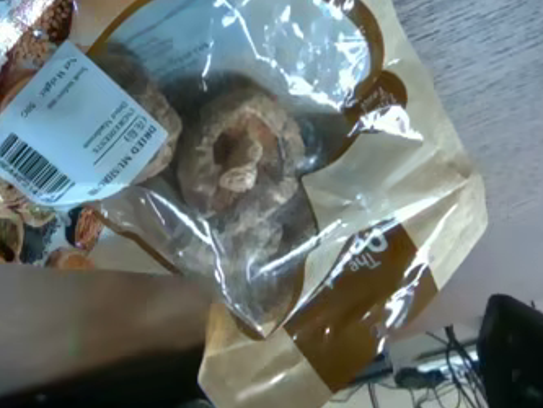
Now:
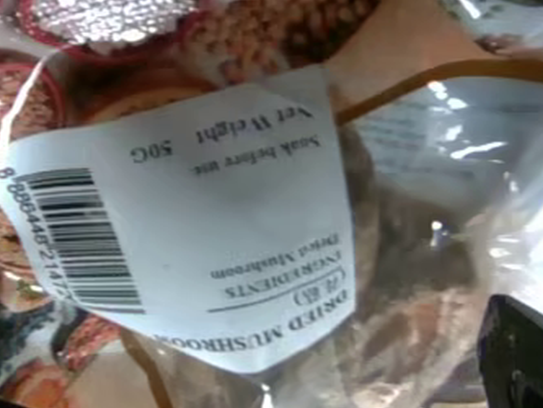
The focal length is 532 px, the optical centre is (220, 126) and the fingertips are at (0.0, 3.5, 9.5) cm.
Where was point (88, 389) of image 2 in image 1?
[99, 254]
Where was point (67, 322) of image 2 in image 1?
[68, 224]
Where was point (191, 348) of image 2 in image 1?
[102, 188]
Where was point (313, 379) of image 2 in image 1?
[190, 184]
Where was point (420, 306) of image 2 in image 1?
[231, 123]
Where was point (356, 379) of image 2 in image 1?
[215, 174]
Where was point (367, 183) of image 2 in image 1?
[135, 74]
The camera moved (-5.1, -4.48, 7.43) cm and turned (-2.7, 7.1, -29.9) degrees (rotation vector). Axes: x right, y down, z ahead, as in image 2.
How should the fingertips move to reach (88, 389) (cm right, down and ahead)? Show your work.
Same point in image 1: (99, 254)
Lens distortion: small
With the camera's turn undone = (99, 254) rotated by (2.7, -7.1, 29.9) degrees = (-13, 137)
Shift in y = 137 - 389 = -252 px
Pixels from centre = 137 - 126 = 11 px
Depth = (focal length * move down - pixels from centre * move ahead) / shift = (532 * (-4.48) - 11 * 7.43) / (-252) = (-2383.36 - 81.73) / (-252) = -2465.09 / (-252) = 9.8 cm
Right of the camera = (x - centre x) * depth / focal length = (88 - 220) * 9.8 / 532 = -2.4 cm
Down from the camera = (y - centre y) * depth / focal length = (389 - 126) * 9.8 / 532 = 4.8 cm
From the fingertips = (right, down, depth) - fingertips = (-2.4, 4.8, 9.8) - (0.0, 3.5, 9.5) = (-2.4, 1.3, 0.3) cm
Between the fingers? maybe
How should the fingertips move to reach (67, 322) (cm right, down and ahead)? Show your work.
Same point in image 1: (68, 224)
Lens distortion: small
With the camera's turn undone = (68, 224) rotated by (2.7, -7.1, 29.9) degrees = (-27, 94)
Shift in y = 94 - 322 = -228 px
Pixels from centre = 94 - 126 = -32 px
Depth = (focal length * move down - pixels from centre * move ahead) / shift = (532 * (-4.48) - (-32) * 7.43) / (-228) = (-2383.36 - (-237.76)) / (-228) = -2145.6 / (-228) = 9.4 cm
Right of the camera = (x - centre x) * depth / focal length = (67 - 220) * 9.4 / 532 = -2.7 cm
Down from the camera = (y - centre y) * depth / focal length = (322 - 126) * 9.4 / 532 = 3.5 cm
From the fingertips = (right, down, depth) - fingertips = (-2.7, 3.5, 9.4) - (0.0, 3.5, 9.5) = (-2.7, 0.0, -0.1) cm
Between the fingers? maybe
